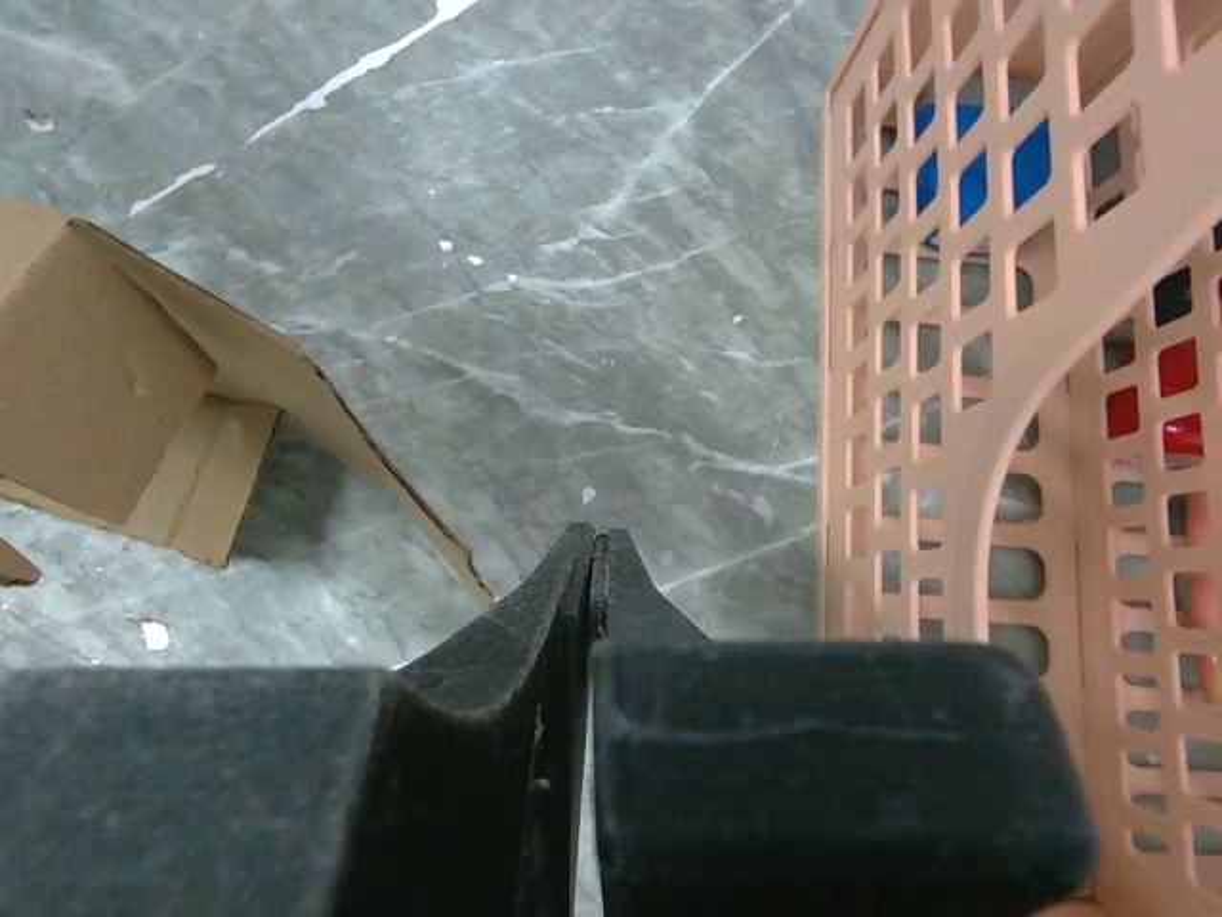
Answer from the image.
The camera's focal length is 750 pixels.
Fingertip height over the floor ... 8.0 cm
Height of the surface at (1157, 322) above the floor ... 3.8 cm
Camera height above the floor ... 22.9 cm
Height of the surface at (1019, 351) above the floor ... 10.4 cm
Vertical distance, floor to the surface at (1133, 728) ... 2.4 cm
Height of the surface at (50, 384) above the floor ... 8.4 cm
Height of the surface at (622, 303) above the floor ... 0.0 cm
